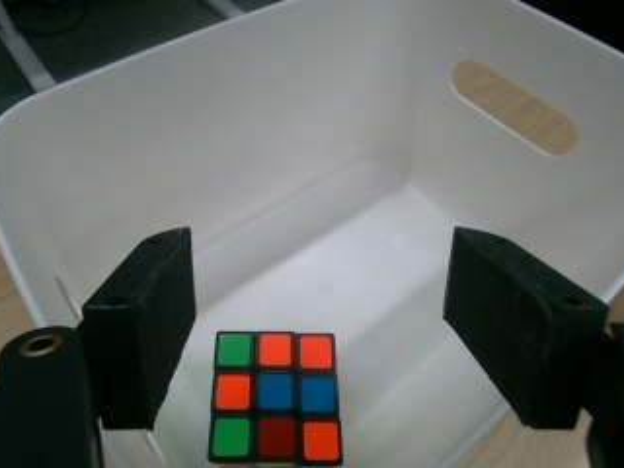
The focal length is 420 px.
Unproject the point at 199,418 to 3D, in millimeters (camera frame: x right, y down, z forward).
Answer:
(-62, 102, 230)

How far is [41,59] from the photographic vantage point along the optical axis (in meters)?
1.39

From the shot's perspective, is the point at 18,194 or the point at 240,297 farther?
the point at 240,297

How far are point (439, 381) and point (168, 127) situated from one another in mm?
213

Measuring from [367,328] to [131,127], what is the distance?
0.18 metres

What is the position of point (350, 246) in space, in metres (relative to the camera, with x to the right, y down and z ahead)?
(0.026, 0.009, 0.306)

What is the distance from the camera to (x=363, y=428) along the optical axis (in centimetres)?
24.1

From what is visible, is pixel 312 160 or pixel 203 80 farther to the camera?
pixel 312 160

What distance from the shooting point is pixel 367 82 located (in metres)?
0.29

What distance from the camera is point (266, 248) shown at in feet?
0.97

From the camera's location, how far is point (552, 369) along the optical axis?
0.07 m

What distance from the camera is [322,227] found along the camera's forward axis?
1.024 ft

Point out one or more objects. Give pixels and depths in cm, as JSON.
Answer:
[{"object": "white bin", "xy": [256, 147], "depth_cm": 26.8}, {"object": "scrambled colour cube", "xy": [275, 396], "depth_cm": 18.5}, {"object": "slot handle", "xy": [515, 108], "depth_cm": 42.3}]

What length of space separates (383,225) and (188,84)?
6.89 inches

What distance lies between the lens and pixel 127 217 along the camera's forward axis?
0.23m

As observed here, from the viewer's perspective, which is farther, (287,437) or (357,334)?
(357,334)

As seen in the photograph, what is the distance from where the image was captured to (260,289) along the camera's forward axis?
279 mm

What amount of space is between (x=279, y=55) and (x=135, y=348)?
0.671 feet
